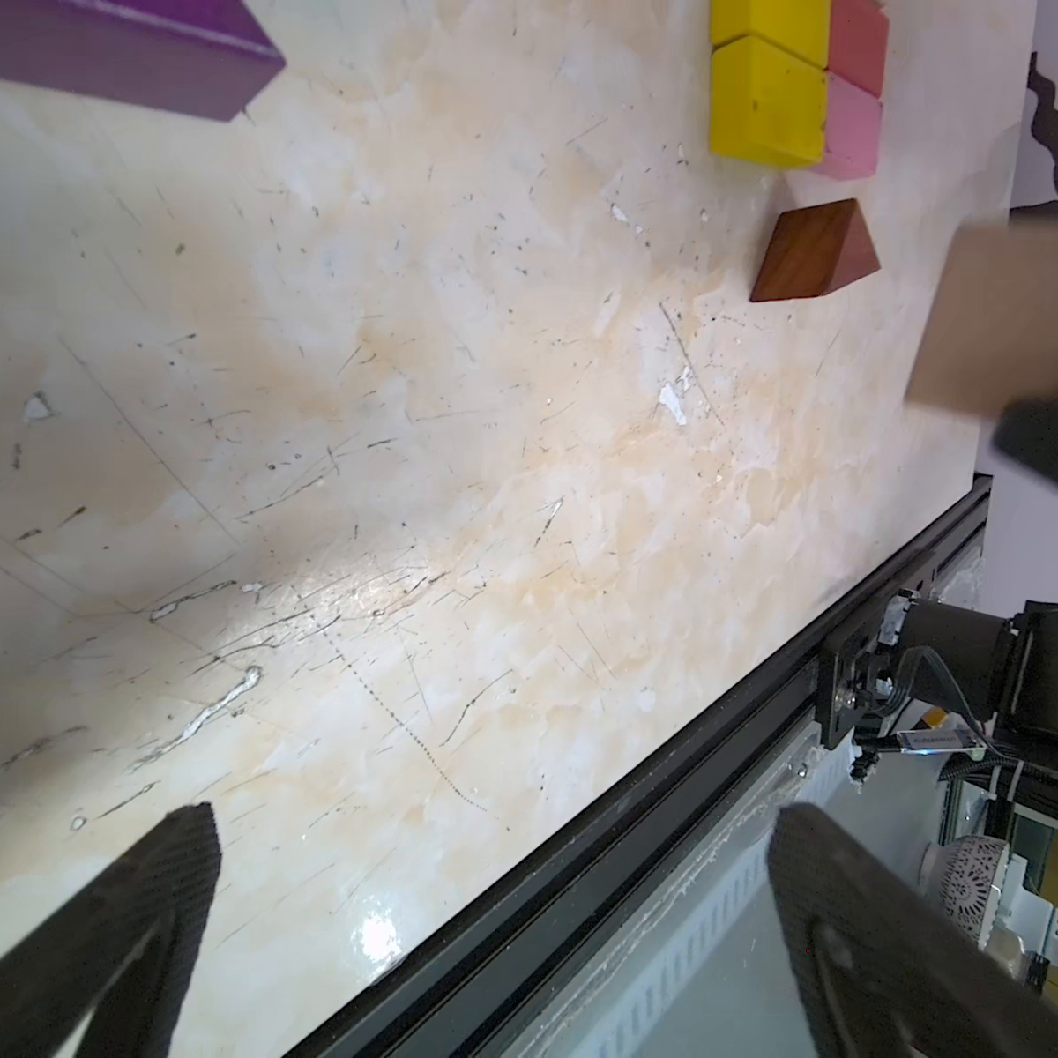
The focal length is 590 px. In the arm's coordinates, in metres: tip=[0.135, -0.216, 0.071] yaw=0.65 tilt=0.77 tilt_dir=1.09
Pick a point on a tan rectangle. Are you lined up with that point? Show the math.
Tan rectangle: pixel (1024, 277)
Spot straight below the gripper: (318, 700)
Error right in the image ≈ 0.125 m
Error up in the image ≈ 0.090 m
Image right, in the arm's axes = (cos(yaw), sin(yaw)) = (cos(0.65), sin(0.65)) = (0.796, 0.605)
Image up, in the arm's axes = (-sin(yaw), cos(yaw)) = (-0.605, 0.796)
Move = error right × image right + error up × image up = 0.125 × (0.796, 0.605) + 0.090 × (-0.605, 0.796) = (0.045, 0.147) m
New position = tip + move = (0.135, -0.216) + (0.045, 0.147) = (0.180, -0.069) m
Length of the move = √(0.045² + 0.147²) = 0.154 m
Lined up (within 0.02 m)? 0.154 ≥ 0.02, so no
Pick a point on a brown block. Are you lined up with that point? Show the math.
Brown block: pixel (818, 255)
Spot straight below the gripper: (318, 700)
Error right in the image ≈ 0.200 m
Error up in the image ≈ 0.116 m
Image right, in the arm's axes = (cos(yaw), sin(yaw)) = (cos(0.65), sin(0.65)) = (0.796, 0.605)
Image up, in the arm's axes = (-sin(yaw), cos(yaw)) = (-0.605, 0.796)
Move = error right × image right + error up × image up = 0.200 × (0.796, 0.605) + 0.116 × (-0.605, 0.796) = (0.089, 0.213) m
New position = tip + move = (0.135, -0.216) + (0.089, 0.213) = (0.224, -0.003) m
Length of the move = √(0.089² + 0.213²) = 0.231 m
Lined up (within 0.02 m)? 0.231 ≥ 0.02, so no
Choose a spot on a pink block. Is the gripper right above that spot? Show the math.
Pink block: pixel (853, 108)
Spot straight below the gripper: (318, 700)
Error right in the image ≈ 0.239 m
Error up in the image ≈ 0.177 m
Image right, in the arm's axes = (cos(yaw), sin(yaw)) = (cos(0.65), sin(0.65)) = (0.796, 0.605)
Image up, in the arm's axes = (-sin(yaw), cos(yaw)) = (-0.605, 0.796)
Move = error right × image right + error up × image up = 0.239 × (0.796, 0.605) + 0.177 × (-0.605, 0.796) = (0.083, 0.285) m
New position = tip + move = (0.135, -0.216) + (0.083, 0.285) = (0.218, 0.069) m
Length of the move = √(0.083² + 0.285²) = 0.297 m
Lined up (within 0.02 m)? 0.297 ≥ 0.02, so no
